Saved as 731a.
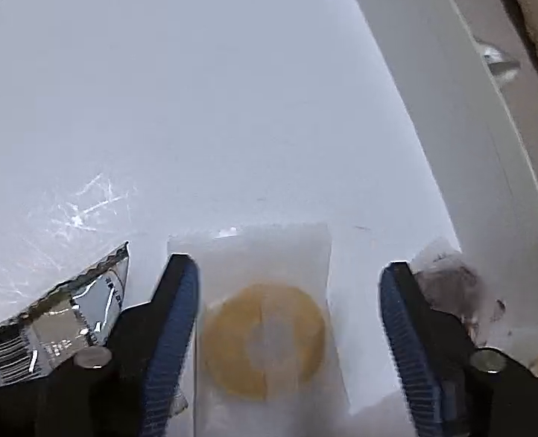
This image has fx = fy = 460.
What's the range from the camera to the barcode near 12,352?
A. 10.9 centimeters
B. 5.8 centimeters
A. 10.9 centimeters
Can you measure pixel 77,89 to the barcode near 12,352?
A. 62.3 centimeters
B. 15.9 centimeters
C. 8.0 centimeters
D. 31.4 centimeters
C. 8.0 centimeters
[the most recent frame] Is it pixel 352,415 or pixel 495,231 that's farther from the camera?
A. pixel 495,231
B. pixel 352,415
A. pixel 495,231
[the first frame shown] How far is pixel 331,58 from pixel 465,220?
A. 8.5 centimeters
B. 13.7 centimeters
A. 8.5 centimeters
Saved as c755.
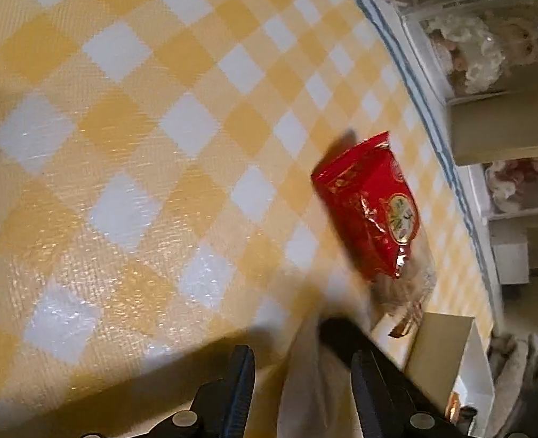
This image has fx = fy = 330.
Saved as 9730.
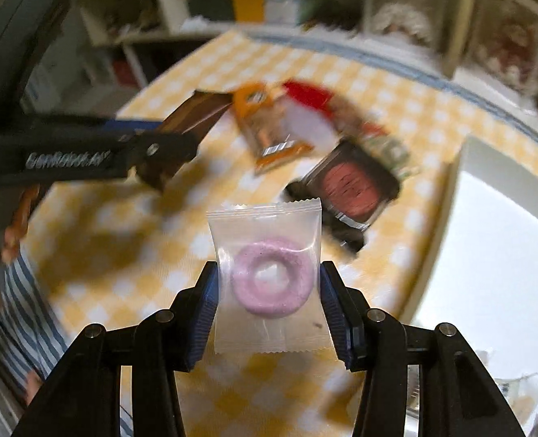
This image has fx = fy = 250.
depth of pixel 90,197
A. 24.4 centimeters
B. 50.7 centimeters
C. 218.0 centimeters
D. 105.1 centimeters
A. 24.4 centimeters
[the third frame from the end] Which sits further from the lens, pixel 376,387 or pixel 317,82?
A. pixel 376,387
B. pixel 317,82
B. pixel 317,82
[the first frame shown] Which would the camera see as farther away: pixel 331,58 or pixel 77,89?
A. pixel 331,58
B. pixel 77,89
A. pixel 331,58
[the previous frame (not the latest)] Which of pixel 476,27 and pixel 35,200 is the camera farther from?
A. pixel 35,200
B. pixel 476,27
B. pixel 476,27
